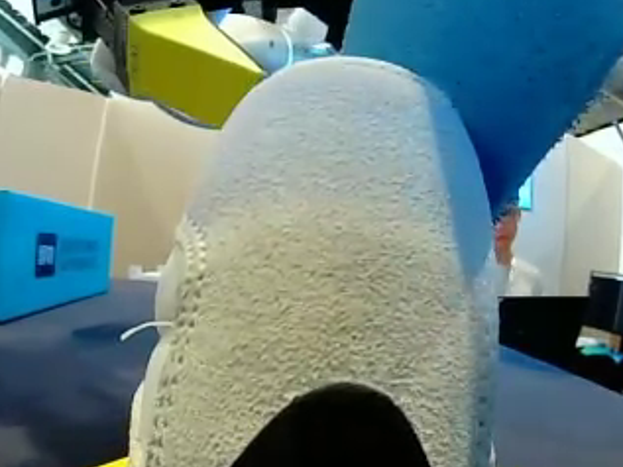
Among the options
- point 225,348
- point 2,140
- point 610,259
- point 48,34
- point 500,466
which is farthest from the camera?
point 48,34

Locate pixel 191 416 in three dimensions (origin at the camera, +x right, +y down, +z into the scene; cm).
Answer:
(-1.8, 2.7, 5.6)

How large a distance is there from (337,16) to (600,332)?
278.0cm

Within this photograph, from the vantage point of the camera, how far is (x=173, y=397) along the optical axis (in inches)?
2.28

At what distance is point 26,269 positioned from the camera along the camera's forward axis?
395 mm

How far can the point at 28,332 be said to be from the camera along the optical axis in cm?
32.9

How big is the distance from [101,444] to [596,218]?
115.59 inches

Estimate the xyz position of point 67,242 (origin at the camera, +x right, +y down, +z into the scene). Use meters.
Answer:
(-0.337, 0.001, 0.508)

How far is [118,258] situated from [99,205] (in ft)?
1.352

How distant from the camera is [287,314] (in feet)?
0.197

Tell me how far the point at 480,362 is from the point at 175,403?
0.160 ft

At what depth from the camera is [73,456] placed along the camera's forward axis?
0.140 meters

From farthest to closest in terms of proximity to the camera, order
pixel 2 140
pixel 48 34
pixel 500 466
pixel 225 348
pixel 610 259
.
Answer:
1. pixel 48 34
2. pixel 610 259
3. pixel 2 140
4. pixel 500 466
5. pixel 225 348

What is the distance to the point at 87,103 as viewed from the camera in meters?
2.488

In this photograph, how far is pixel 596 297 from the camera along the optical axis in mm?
2168

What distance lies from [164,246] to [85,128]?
3.413 feet

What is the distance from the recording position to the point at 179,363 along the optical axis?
6.0 centimetres

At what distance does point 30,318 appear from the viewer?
38.4cm

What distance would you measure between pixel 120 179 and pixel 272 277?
9.217 feet

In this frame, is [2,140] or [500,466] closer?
[500,466]

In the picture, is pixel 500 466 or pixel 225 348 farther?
pixel 500 466

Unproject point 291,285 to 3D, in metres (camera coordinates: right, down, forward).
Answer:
(-0.003, 0.008, 0.062)

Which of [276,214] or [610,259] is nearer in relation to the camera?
[276,214]
